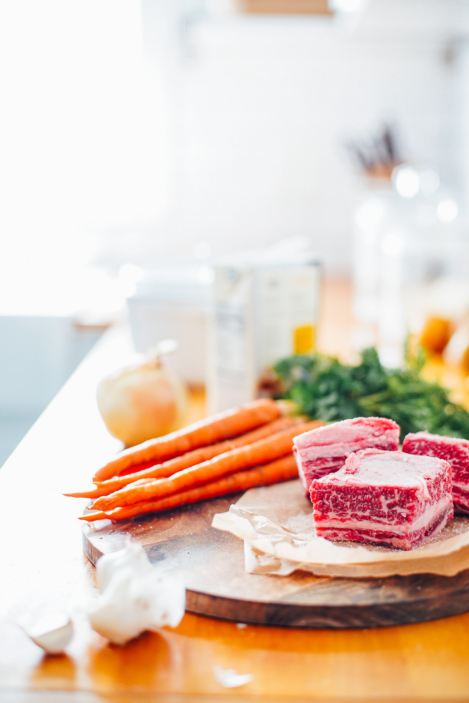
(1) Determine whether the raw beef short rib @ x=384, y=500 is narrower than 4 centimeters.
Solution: No.
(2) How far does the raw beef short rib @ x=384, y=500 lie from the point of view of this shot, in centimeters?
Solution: 51.9 centimeters.
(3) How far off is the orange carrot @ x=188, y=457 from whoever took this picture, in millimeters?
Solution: 618 millimeters.
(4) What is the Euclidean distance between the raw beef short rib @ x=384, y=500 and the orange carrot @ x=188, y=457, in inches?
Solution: 5.9 inches.
